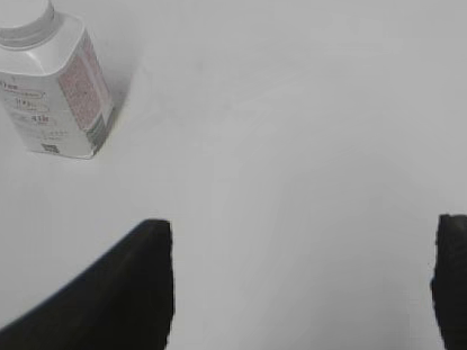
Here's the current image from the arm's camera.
sideways move needed to align with the bottle at (55, 97)? Answer in a sentence.

It comes to 16.0 centimeters left.

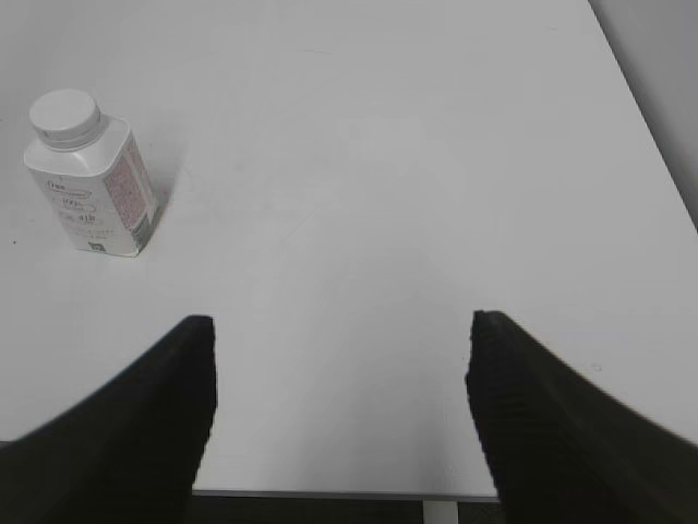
sideways move needed to align with the bottle at (96, 197)? Answer in a sentence.

It comes to 16.3 centimeters left.

